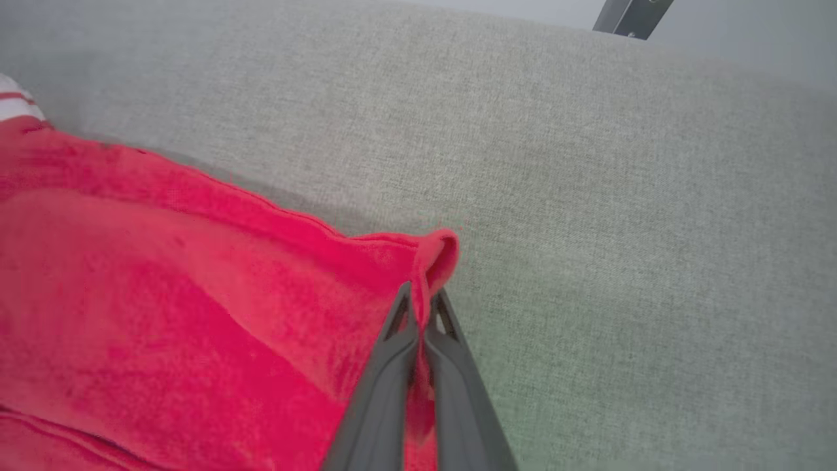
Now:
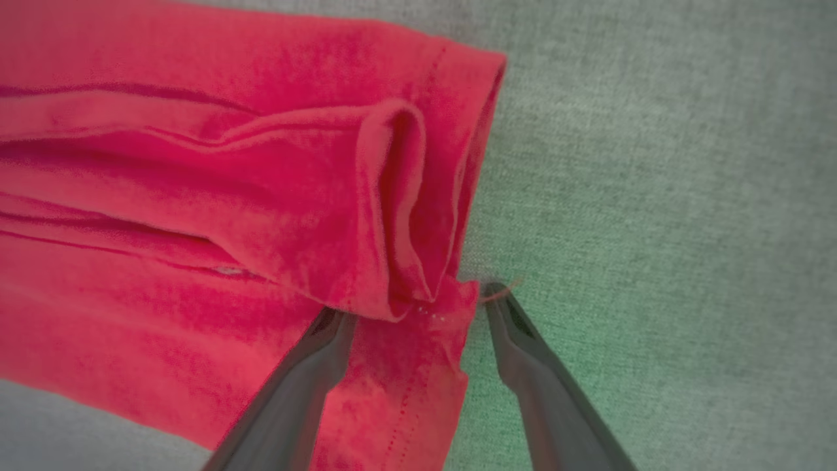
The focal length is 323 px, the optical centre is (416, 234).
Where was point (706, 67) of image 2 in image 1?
[589, 417]
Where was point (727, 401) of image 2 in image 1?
out of view
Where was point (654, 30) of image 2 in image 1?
[557, 394]
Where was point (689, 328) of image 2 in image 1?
out of view
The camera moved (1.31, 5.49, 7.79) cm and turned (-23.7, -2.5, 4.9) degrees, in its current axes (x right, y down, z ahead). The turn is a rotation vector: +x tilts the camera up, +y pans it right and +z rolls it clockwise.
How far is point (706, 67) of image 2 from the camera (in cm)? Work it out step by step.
Match in image 1: (589, 417)
Lens distortion: too large to triangulate
Depth ~ 7.9 cm
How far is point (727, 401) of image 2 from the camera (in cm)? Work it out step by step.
Match in image 1: out of view, so can't triangulate
Depth ~ 9.5 cm
